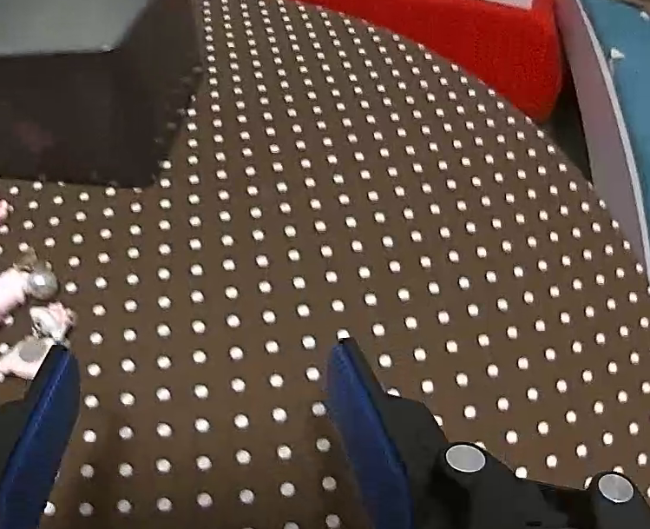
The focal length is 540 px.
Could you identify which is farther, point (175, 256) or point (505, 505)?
point (175, 256)

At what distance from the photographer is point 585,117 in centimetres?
98.4

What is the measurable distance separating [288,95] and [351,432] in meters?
0.194

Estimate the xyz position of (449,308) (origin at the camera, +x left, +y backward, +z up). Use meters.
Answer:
(-0.045, -0.188, -0.016)

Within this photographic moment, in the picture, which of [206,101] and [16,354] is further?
[206,101]

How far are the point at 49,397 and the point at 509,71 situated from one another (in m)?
1.326

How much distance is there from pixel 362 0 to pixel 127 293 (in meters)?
1.168

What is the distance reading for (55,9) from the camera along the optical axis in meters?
0.184

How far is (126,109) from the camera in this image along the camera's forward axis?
0.185 m

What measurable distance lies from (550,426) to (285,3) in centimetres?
28.9

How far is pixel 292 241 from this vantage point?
0.665 ft

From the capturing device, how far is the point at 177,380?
16.6 cm

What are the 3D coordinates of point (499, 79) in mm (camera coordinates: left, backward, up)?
(-452, -1236, 440)

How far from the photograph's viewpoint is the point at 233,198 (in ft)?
0.705

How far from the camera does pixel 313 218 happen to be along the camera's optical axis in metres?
0.210

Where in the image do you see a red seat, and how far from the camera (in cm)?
(432, 23), 116.4 cm

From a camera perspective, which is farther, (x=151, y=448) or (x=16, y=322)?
(x=16, y=322)

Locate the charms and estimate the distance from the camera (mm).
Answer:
(0, 298), 170 mm

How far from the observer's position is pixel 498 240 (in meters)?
0.208
